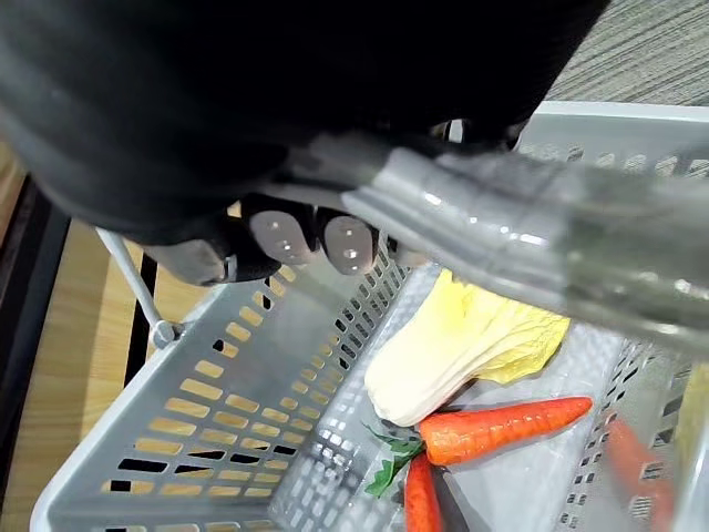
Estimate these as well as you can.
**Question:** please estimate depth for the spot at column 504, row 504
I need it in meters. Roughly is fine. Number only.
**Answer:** 0.24

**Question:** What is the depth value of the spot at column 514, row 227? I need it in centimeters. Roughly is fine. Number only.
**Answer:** 5

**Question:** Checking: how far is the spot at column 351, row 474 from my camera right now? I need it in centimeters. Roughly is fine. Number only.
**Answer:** 28

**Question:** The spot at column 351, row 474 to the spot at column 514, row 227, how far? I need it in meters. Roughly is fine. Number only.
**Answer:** 0.29

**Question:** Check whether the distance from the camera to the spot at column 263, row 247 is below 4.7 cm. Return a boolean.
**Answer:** false

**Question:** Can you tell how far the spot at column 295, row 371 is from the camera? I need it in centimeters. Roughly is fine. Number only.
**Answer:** 28

